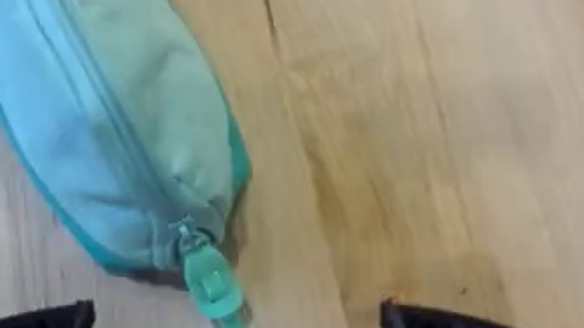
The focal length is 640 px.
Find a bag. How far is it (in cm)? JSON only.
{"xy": [102, 97], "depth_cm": 19.8}
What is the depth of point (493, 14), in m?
0.294
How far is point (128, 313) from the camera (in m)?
0.275
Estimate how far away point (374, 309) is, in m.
0.268
